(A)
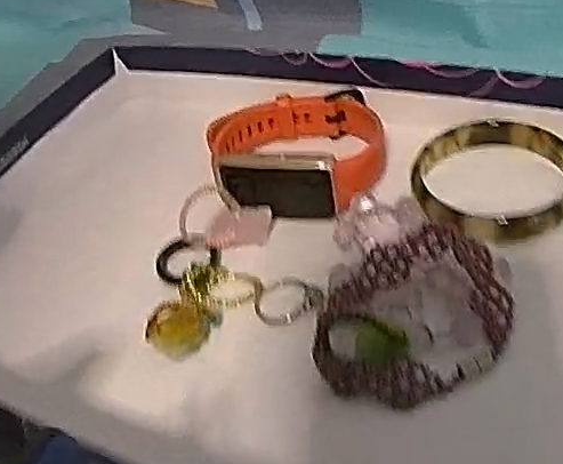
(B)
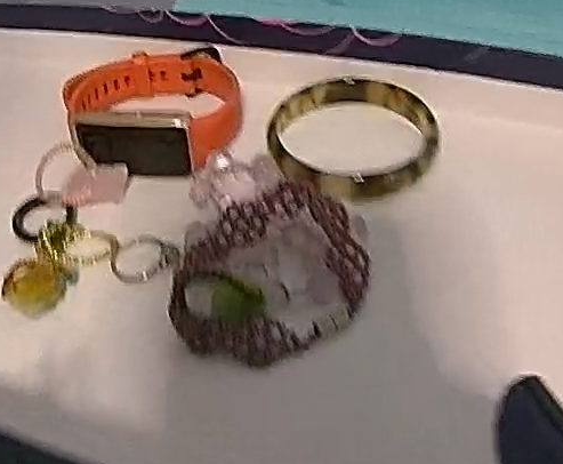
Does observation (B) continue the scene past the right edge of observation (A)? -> yes
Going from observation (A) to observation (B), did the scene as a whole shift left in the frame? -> yes
